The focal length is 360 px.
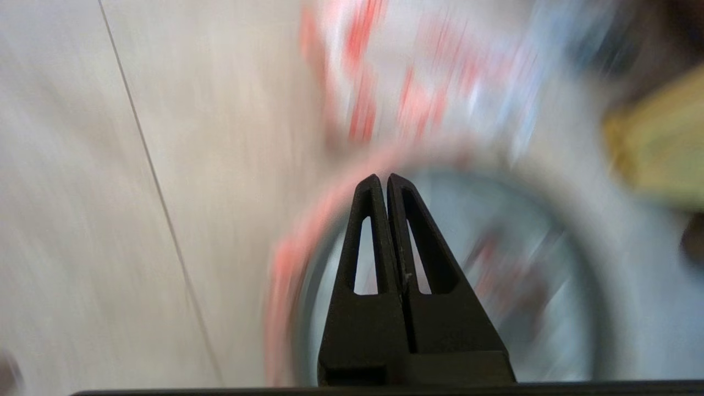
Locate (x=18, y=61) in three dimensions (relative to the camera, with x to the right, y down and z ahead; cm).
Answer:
(-44.2, -18.7, 47.8)

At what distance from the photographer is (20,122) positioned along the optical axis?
46.0cm

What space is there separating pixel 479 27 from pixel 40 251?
0.686 metres

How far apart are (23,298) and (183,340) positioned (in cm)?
18.5

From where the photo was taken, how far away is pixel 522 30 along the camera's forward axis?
0.698 meters

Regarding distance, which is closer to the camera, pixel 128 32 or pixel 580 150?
pixel 128 32

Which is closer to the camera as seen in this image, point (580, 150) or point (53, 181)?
point (53, 181)

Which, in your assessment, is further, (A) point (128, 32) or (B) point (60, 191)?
(A) point (128, 32)

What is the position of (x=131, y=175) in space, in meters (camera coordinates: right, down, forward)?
(-0.294, -0.037, 0.479)

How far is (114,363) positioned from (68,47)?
1.415ft

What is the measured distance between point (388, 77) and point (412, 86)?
38 mm

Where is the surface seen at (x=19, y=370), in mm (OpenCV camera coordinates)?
(-374, 190, 406)

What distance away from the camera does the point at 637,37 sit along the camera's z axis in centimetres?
70.0

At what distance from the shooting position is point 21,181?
0.445 m

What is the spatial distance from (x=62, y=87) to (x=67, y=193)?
0.150 meters

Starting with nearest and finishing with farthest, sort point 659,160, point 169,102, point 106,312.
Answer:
point 106,312 → point 169,102 → point 659,160

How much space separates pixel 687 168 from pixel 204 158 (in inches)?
31.29

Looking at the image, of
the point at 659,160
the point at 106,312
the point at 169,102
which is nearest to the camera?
the point at 106,312

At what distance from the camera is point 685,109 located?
573mm

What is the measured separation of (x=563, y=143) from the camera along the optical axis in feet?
2.211

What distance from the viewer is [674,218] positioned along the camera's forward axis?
0.684 m

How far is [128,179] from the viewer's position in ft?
1.565

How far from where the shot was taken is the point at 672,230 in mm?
680
